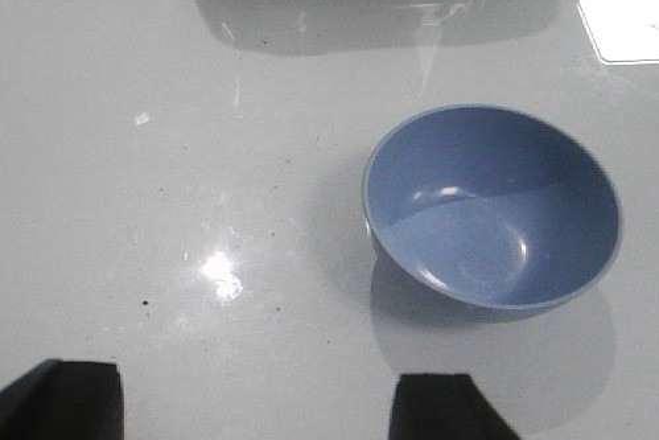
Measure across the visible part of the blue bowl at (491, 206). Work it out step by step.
Physical size ≈ 13.2 cm
Edge pixels: (370, 162), (615, 254)
Size in pixels = √((615 - 370)² + (254 - 162)²) = 262 px
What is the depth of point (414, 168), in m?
0.394
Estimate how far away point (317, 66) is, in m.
0.480
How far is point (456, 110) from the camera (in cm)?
37.9
